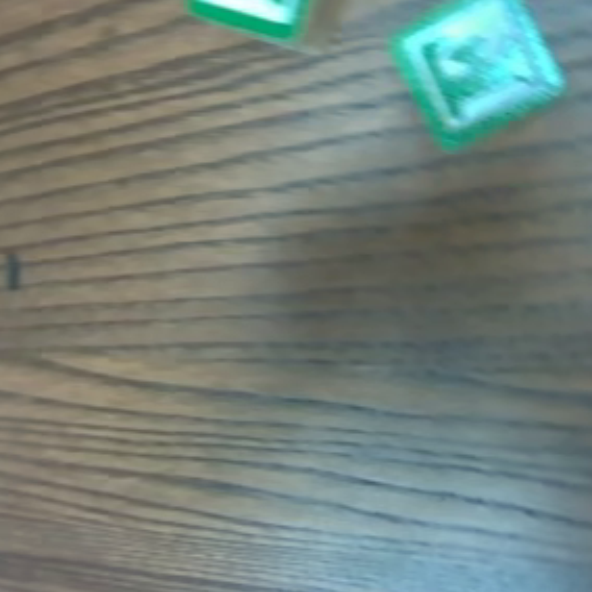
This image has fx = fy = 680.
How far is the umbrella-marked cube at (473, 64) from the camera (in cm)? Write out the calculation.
Real size ≈ 2.8 cm
Endpoints: (414, 96), (536, 32)
Size in the image = sqrt((536 - 414)^2 + (96 - 32)^2) = 138 px
Depth = focal length * real size / size in the image = 680 * 2.8 / 138 = 13.8 cm
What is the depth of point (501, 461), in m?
0.186
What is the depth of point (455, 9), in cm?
14.4
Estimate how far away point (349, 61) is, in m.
0.183
